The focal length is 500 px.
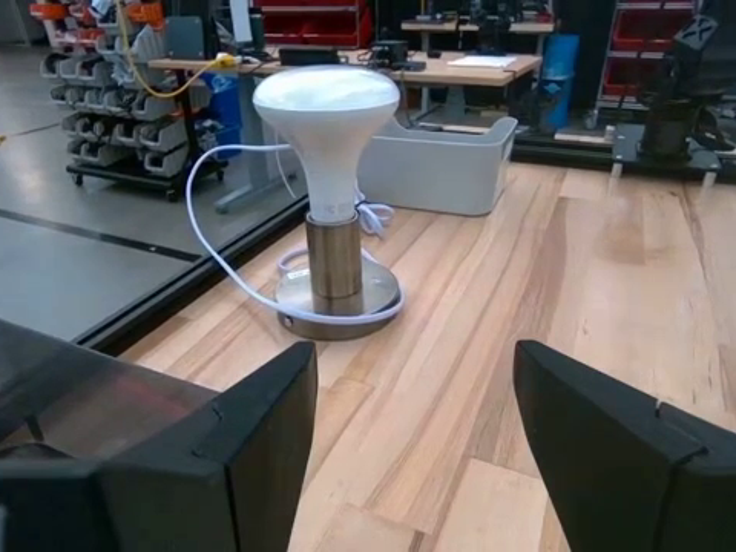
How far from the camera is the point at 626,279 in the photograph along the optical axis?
1.401 feet

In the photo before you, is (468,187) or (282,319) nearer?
(282,319)

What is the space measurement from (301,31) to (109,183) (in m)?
2.784

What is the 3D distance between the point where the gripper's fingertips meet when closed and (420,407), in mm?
204

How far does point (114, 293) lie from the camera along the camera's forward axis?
6.986 ft

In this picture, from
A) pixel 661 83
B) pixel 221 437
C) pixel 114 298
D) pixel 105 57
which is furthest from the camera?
pixel 105 57

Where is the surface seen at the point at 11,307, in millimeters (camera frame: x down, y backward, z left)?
(132, -2067, 1483)

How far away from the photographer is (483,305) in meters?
0.399

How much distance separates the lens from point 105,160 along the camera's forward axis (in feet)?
10.572

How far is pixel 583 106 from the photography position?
12.332ft

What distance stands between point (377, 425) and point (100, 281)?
2281 millimetres

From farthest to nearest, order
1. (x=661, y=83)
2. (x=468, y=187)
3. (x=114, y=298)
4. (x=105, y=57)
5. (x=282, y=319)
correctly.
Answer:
(x=105, y=57), (x=114, y=298), (x=661, y=83), (x=468, y=187), (x=282, y=319)

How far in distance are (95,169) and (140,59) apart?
2.974ft

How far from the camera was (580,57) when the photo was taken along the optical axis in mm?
3616

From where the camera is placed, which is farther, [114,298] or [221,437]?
[114,298]

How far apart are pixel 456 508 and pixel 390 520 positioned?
3.3cm

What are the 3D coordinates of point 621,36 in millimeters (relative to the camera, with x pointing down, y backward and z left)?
(-1895, -3878, -2006)

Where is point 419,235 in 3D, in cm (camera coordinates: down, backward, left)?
(-4.2, -51.5, -5.3)

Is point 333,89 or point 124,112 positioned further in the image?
point 124,112

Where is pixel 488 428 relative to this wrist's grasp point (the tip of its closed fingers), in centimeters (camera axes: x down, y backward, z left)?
(6.9, -17.7, -5.8)

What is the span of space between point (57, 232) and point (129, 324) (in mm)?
2811

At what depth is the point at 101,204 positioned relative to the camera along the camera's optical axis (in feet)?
10.094

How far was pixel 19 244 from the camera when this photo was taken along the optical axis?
2.591m

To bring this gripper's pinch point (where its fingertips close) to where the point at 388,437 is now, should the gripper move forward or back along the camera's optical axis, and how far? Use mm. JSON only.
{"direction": "forward", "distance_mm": 174}

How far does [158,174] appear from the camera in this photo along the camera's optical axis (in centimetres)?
308.5

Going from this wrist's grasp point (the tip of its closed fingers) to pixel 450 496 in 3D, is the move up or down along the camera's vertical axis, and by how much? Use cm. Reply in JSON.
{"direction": "down", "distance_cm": 9.1}

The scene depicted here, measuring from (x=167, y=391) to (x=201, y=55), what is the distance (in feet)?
8.916
